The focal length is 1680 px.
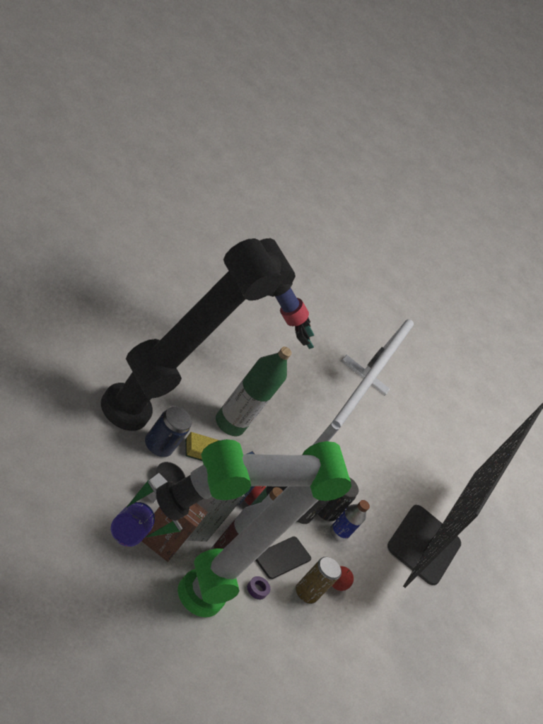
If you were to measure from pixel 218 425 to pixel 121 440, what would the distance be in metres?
0.310

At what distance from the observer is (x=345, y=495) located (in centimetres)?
431.0

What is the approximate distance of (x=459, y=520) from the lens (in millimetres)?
4208

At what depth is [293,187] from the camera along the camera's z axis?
206.27 inches

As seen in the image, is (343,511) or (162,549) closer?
(162,549)

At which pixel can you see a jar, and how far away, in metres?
[133,524], 3.634 metres

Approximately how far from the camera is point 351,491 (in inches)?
170.37

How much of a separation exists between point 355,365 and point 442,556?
64.1cm

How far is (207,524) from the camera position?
4.073 m

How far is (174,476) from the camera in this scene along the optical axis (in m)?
4.218

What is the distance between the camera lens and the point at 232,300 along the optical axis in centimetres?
399.9

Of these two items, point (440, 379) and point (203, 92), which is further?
point (203, 92)

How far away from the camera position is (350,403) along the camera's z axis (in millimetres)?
4321

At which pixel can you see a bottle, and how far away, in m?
(253, 393), 4.301 m

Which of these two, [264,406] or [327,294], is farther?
[327,294]

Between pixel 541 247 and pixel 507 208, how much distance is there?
0.179 metres

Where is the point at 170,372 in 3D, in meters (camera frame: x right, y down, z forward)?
(-0.248, 0.027, 4.114)

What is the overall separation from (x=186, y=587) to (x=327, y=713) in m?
0.451

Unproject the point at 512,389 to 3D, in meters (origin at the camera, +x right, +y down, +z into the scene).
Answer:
(0.739, 0.083, 5.141)
